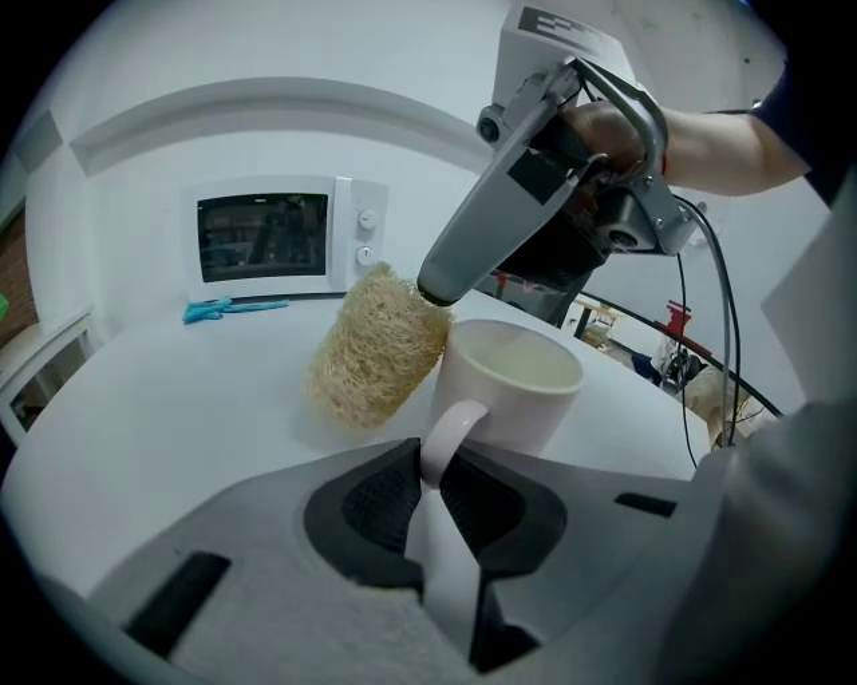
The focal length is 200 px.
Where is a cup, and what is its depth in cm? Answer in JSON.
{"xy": [506, 388], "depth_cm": 7.7}
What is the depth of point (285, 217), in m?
0.30
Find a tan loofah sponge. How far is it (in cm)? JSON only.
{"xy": [384, 341], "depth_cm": 9.9}
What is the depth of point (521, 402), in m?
0.08
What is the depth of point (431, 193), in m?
0.79
